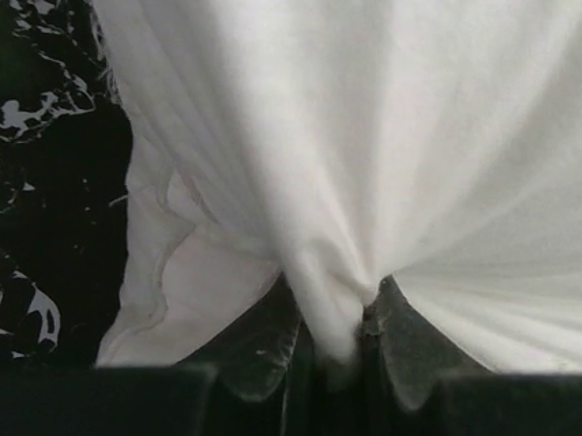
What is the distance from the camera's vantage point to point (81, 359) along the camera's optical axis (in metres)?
0.283

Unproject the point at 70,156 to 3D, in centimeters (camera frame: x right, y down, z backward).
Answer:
(-9.4, -2.7, -26.2)

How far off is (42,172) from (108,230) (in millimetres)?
37

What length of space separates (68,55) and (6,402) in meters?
0.243

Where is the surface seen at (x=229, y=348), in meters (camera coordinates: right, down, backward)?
(-0.009, 0.019, -0.089)

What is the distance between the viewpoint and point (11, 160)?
254 millimetres

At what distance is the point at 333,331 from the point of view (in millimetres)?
100

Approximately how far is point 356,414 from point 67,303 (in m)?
0.208

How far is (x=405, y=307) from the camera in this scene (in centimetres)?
10.4

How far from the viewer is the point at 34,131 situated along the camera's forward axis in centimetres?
25.5

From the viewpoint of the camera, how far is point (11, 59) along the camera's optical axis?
9.66 inches

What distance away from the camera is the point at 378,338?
0.297 ft

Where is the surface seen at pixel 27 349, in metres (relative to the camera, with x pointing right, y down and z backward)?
(-0.115, 0.058, -0.274)

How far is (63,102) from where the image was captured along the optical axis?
256mm

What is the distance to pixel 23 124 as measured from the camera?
25.2cm

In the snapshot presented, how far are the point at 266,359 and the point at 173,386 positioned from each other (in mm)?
50
